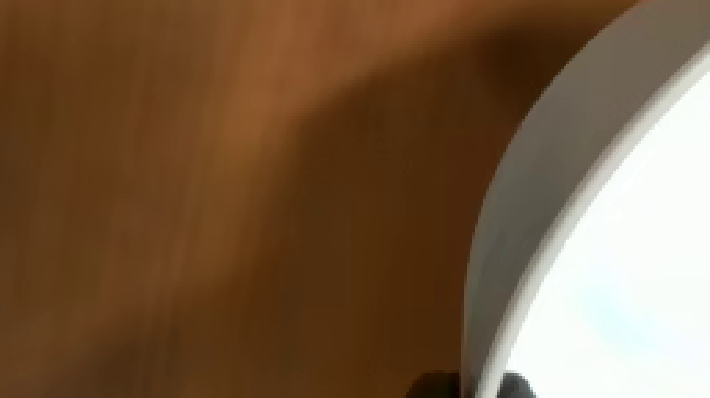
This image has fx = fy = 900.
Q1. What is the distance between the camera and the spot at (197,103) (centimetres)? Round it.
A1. Its depth is about 15 centimetres.

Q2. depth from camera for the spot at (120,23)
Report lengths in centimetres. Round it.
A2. Approximately 14 centimetres.

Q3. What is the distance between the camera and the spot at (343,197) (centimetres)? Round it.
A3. Somewhere near 17 centimetres.

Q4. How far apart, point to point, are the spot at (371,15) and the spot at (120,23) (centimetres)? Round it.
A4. approx 4 centimetres

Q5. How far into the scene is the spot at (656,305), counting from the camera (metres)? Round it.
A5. 0.14 metres.

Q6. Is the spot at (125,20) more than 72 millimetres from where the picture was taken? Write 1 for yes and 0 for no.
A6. 1

